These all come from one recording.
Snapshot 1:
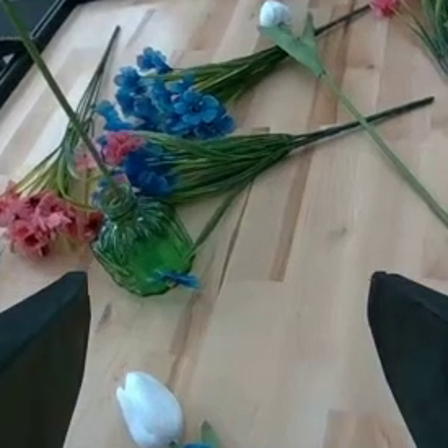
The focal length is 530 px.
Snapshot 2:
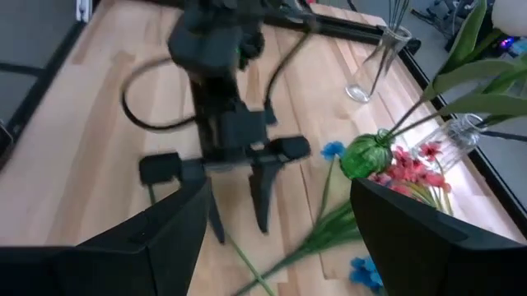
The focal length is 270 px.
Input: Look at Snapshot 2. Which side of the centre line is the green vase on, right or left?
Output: right
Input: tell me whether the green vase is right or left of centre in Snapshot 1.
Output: left
